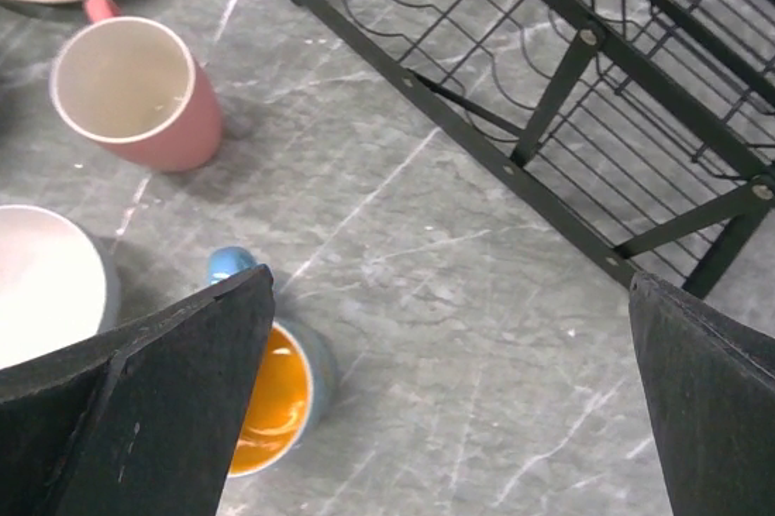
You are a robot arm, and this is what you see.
Depth-wise, along the approach, the white bowl @ 9,291 lies in front of the fingers by 5.2 inches.
Depth-wise, along the approach, the pink mug lies in front of the fingers by 9.8 inches.
In the photo, the white bowl @ 9,291 is found to the left of the gripper.
The side offset from the fingertips to the pink mug works out to 9.0 inches left.
